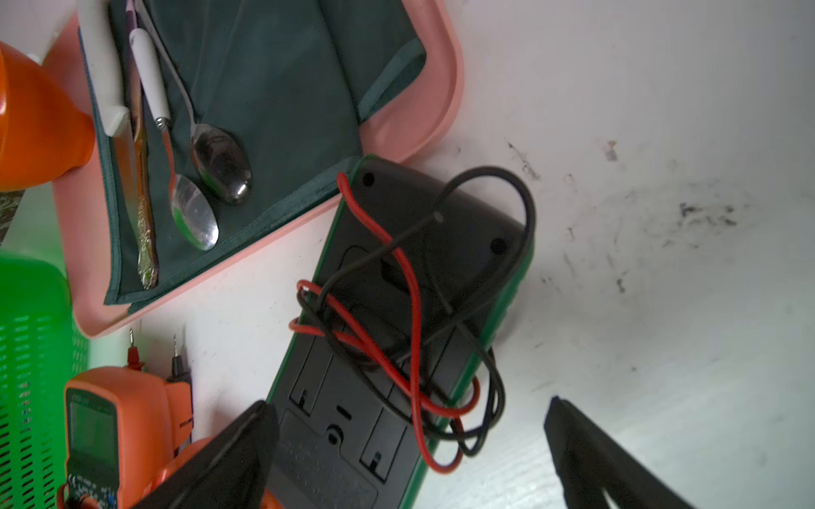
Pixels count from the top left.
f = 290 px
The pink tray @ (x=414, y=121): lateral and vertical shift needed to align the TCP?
You'd go 0.1 cm to the right and 7.8 cm up.
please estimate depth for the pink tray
The camera is 14.8 cm from the pink tray.
